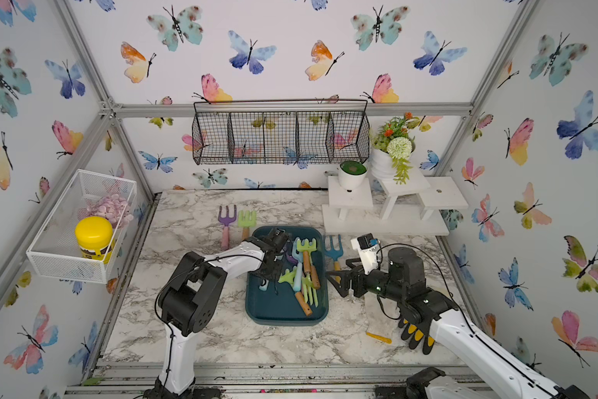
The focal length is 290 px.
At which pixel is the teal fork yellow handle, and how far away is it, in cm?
(337, 253), 105.5 cm
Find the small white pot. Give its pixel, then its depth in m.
(351, 175), 0.957 m
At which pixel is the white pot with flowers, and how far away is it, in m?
(392, 152), 0.832 m
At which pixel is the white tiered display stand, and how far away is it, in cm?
(412, 206), 119.5 cm
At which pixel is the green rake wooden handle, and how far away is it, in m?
(304, 246), 1.046 m
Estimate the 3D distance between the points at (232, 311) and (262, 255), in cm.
31.0
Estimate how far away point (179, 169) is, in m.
1.181
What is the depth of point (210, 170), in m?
1.201
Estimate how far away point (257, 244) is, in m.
0.731
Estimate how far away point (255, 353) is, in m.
0.838
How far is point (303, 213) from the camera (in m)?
1.181
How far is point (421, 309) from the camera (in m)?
0.569
